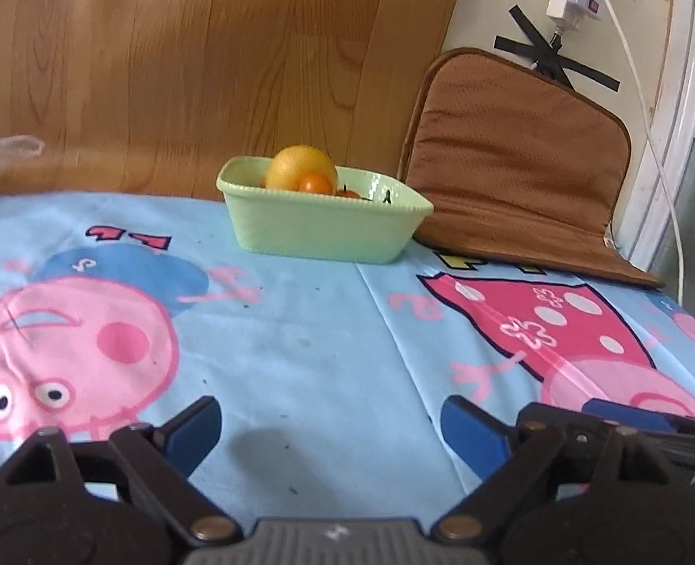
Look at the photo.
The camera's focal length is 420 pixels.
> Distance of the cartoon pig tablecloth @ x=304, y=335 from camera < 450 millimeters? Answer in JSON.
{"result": true}
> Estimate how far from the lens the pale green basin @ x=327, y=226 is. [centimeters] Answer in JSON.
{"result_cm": 30.1}
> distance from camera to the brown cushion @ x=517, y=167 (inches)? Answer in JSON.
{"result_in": 19.9}
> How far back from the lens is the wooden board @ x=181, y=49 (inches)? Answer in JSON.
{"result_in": 14.9}
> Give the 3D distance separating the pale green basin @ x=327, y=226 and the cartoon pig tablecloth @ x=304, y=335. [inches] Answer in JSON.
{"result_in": 4.1}
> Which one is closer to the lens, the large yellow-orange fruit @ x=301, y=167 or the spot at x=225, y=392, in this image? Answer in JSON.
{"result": "spot at x=225, y=392"}
